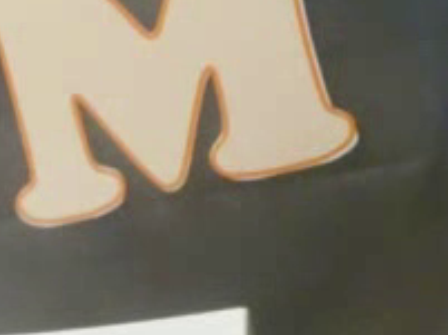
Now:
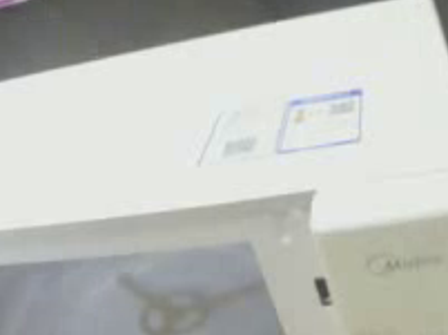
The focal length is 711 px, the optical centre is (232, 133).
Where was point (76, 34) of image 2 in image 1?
out of view
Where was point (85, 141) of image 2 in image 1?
out of view
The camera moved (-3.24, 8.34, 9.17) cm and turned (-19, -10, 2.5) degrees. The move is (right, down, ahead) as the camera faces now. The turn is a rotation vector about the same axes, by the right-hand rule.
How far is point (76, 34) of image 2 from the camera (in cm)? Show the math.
Same point in image 1: out of view, so can't triangulate
Depth by eye ≈ 74.2 cm
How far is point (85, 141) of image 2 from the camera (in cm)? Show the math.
Same point in image 1: out of view, so can't triangulate
Depth by eye ≈ 45.0 cm
